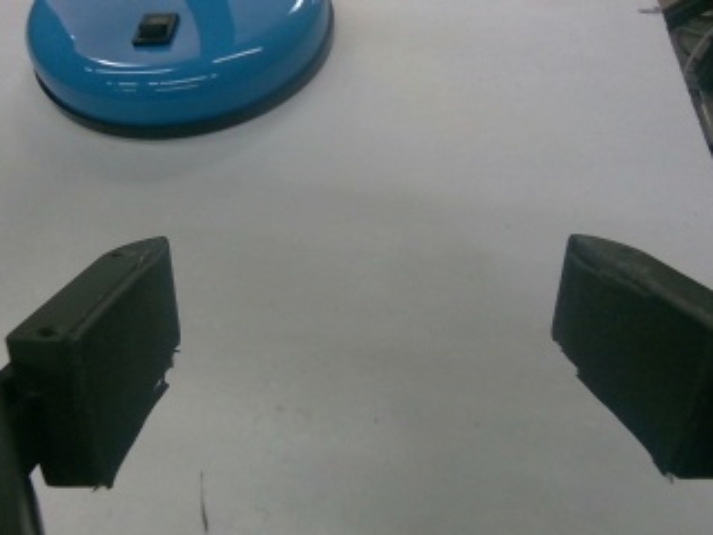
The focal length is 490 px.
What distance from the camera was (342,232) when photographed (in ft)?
0.57

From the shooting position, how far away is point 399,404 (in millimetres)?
140

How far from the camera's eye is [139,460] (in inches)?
5.13

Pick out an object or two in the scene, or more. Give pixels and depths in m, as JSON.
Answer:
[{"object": "lamp", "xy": [179, 56], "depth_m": 0.190}]

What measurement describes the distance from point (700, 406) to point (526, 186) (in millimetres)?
125

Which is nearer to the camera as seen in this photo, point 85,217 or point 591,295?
point 591,295

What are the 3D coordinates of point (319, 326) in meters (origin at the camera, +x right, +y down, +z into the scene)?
(-0.012, 0.019, 0.153)

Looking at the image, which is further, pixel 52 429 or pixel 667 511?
pixel 667 511

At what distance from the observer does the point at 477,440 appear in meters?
0.14

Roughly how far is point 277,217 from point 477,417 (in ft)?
0.31

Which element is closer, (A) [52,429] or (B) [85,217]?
(A) [52,429]

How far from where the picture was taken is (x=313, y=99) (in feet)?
0.69

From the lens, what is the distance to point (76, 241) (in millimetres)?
170

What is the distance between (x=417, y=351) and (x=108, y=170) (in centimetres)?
14.1

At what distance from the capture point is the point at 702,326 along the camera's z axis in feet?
0.23

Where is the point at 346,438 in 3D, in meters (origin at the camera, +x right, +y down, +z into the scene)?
(-0.003, 0.048, 0.135)

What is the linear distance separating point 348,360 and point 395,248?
0.144ft

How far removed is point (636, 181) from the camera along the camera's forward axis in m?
0.18
